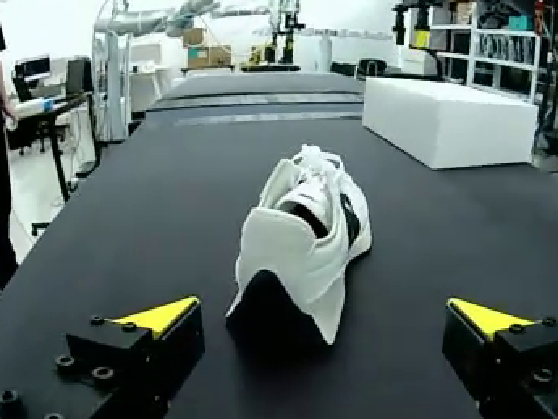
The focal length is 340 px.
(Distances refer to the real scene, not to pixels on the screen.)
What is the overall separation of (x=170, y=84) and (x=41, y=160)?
1952 millimetres

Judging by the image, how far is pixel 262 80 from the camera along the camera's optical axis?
2.146m

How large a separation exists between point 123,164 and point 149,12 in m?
1.438

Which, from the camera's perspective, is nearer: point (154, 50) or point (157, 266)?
point (157, 266)

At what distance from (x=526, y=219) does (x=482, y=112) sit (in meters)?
0.256

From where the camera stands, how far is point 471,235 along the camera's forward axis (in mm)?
397

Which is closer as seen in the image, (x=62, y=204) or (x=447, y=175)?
(x=447, y=175)

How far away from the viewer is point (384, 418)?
0.196 metres

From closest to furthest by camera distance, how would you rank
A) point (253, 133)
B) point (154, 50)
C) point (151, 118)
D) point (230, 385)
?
point (230, 385) < point (253, 133) < point (151, 118) < point (154, 50)

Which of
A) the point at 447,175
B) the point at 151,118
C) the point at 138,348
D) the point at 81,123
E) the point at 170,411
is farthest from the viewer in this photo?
the point at 81,123

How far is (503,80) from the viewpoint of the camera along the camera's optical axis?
11.298 ft

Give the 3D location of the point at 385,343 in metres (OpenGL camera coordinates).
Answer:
(0.085, -0.114, -0.258)

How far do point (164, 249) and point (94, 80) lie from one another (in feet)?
6.316

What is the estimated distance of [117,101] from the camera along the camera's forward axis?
6.507 feet

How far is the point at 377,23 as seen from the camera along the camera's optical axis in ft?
13.651

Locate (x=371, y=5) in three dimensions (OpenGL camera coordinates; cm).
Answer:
(124.9, 290.7, -409.4)

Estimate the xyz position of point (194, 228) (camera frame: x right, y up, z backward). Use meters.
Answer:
(-0.111, -0.026, -0.440)

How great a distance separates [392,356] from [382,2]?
16.869 ft

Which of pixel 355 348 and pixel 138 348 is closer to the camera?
pixel 138 348

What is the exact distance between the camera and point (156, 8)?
63.72 inches

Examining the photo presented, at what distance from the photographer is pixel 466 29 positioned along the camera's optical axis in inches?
138.44

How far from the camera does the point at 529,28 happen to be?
92.21 inches

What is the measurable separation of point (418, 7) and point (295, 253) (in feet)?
2.062
